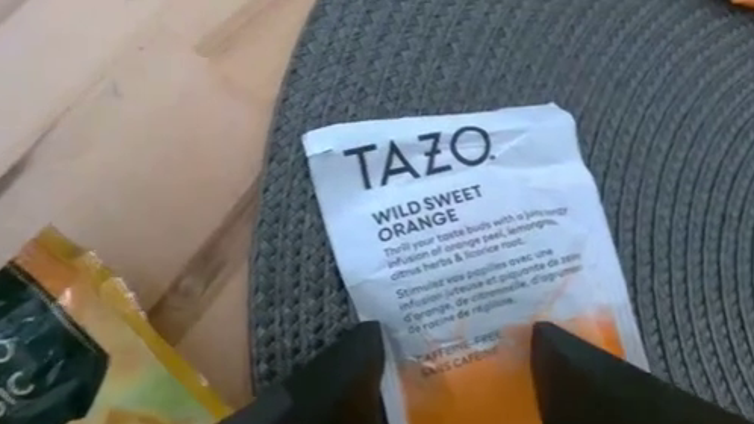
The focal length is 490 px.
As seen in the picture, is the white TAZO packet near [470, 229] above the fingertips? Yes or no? yes
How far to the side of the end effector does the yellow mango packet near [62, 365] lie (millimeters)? left 70 millimeters
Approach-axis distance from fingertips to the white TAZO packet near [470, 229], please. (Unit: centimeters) around 0.5 centimeters
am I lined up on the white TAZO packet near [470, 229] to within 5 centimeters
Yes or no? yes
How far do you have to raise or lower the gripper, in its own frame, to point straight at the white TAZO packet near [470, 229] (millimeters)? up 26 millimeters
